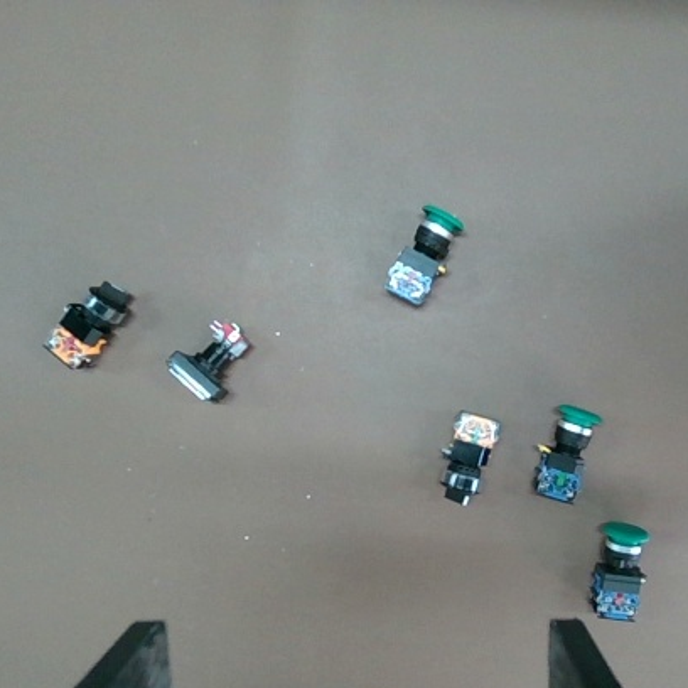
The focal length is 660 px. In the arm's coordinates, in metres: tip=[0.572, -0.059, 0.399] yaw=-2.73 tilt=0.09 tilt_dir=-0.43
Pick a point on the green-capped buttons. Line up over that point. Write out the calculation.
Green-capped buttons: at (564, 456)
Where the gripper would land: (414, 453)
Error right in the image ≈ 0.126 m
Error up in the image ≈ -0.002 m
Image right, in the arm's axes = (cos(yaw), sin(yaw)) = (cos(-2.73), sin(-2.73)) = (-0.916, -0.400)
Image up, in the arm's axes = (-sin(yaw), cos(yaw)) = (0.400, -0.916)
Move = error right * image right + error up * image up = 0.126 * (-0.916, -0.400) + (-0.002) * (0.400, -0.916) = (-0.116, -0.049) m
New position = tip + move = (0.572, -0.059) + (-0.116, -0.049) = (0.456, -0.108) m
Distance to move = sqrt((-0.116)^2 + (-0.049)^2) = 0.126 m
Lined up already (within 0.02 m)? 0.126 >= 0.02, so no
